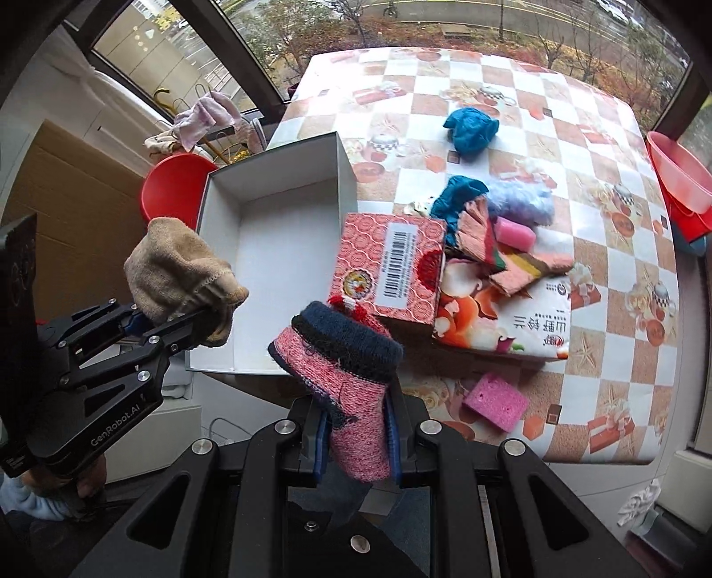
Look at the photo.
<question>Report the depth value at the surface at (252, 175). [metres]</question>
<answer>roughly 0.346 metres</answer>
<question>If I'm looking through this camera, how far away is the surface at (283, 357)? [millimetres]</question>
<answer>roughly 91 millimetres</answer>
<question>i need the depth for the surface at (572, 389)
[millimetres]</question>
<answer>roughly 256 millimetres</answer>
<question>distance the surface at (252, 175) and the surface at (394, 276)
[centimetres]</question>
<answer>roughly 29.4 centimetres</answer>
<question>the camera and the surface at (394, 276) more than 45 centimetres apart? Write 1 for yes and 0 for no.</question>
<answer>0</answer>
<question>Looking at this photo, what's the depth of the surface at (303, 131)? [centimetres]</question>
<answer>roughly 42.1 centimetres</answer>
